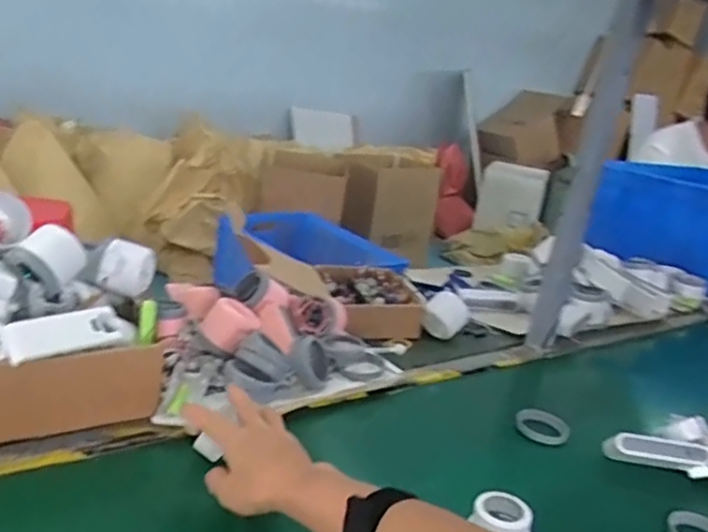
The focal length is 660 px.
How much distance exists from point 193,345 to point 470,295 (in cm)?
52.7

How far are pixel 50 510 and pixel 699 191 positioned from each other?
53.05 inches

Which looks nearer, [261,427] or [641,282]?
[261,427]

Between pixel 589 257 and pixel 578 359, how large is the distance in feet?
0.739

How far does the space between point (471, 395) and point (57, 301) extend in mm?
521

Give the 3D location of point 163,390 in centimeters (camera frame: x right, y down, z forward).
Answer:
(-20.3, 13.2, 68.9)

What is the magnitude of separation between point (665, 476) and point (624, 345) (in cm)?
41.2

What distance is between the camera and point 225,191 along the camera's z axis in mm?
2847

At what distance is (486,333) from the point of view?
3.288 ft

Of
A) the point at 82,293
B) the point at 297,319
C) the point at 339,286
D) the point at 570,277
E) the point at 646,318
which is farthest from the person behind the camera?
the point at 646,318

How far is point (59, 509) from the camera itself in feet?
1.805

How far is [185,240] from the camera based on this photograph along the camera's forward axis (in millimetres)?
2536

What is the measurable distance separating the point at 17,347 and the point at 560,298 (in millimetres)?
801

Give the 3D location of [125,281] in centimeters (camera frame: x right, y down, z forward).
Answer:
(-24.4, 1.7, 69.2)

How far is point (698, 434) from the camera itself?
74.4cm

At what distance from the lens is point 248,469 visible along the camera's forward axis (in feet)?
1.634

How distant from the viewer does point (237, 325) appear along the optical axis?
737mm

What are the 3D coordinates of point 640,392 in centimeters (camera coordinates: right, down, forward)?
(48.8, 21.7, 113.7)

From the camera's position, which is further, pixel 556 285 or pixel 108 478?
pixel 556 285

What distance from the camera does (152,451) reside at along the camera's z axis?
617mm

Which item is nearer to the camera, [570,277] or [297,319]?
[297,319]

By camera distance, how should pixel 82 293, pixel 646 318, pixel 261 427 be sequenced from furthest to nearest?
1. pixel 646 318
2. pixel 82 293
3. pixel 261 427

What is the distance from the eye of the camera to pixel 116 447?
607 millimetres
